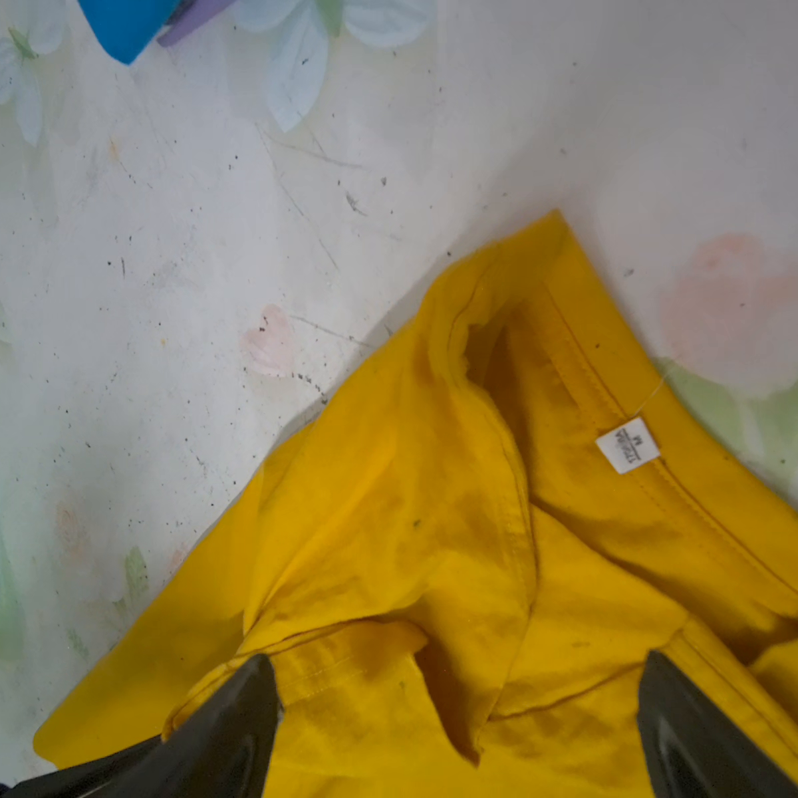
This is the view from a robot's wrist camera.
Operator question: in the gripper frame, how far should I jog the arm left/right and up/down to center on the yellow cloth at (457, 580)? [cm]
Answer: right: 0.2, down: 4.7
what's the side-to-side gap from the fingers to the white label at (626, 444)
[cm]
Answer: right: 5.9
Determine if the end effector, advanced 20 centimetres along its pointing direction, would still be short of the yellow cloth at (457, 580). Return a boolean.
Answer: false
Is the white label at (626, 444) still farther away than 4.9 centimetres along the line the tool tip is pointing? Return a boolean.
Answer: true
